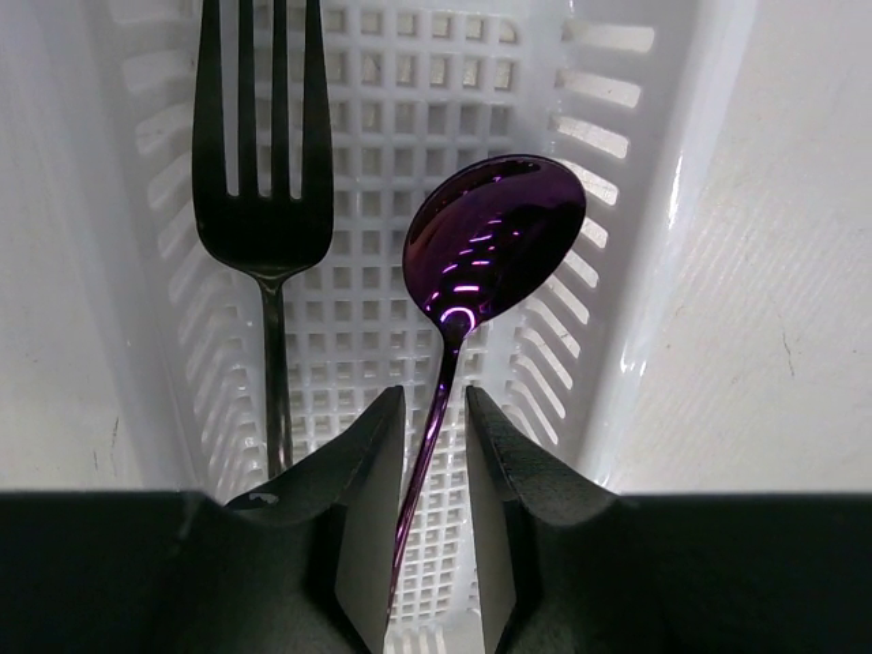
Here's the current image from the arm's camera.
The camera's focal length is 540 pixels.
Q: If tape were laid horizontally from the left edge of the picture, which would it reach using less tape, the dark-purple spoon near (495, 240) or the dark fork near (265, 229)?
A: the dark fork
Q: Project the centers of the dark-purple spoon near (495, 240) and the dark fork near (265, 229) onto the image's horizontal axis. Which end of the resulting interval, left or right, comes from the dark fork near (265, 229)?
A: left
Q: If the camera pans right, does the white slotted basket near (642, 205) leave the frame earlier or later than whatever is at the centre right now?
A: later
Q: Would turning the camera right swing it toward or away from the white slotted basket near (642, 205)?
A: toward
